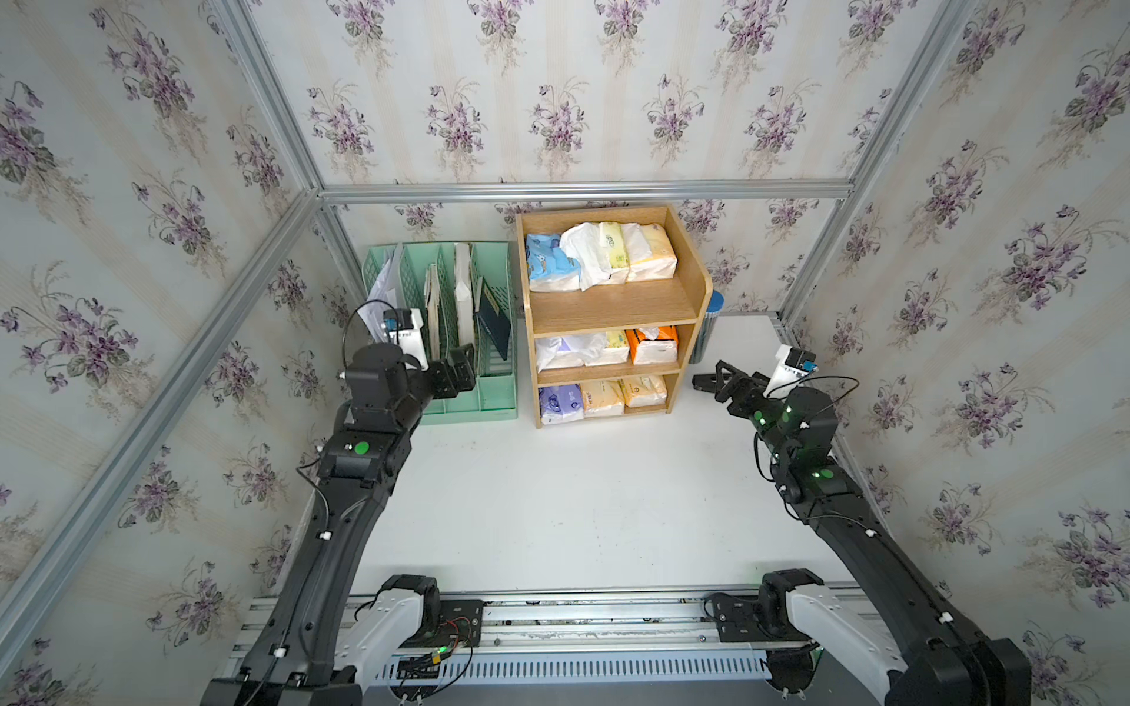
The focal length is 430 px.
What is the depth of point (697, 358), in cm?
111.2
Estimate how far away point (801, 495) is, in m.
0.576
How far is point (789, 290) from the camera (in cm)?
121.2
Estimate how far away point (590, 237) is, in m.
0.800
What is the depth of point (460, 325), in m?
0.968
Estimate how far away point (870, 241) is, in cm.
95.3
